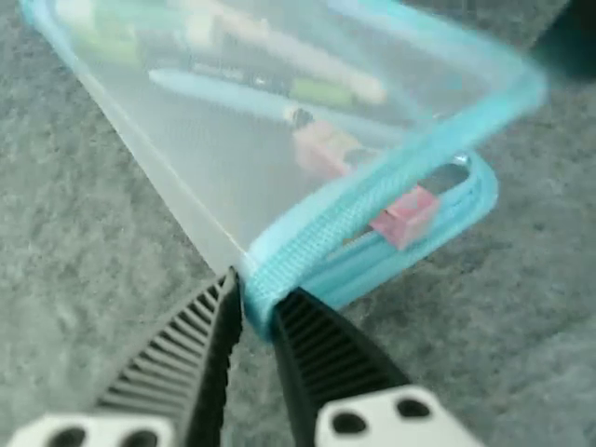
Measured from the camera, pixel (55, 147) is 19.6 centimeters away.
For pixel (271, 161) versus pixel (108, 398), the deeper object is pixel (271, 161).
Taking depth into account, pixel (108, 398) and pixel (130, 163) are 14.2 centimeters apart.
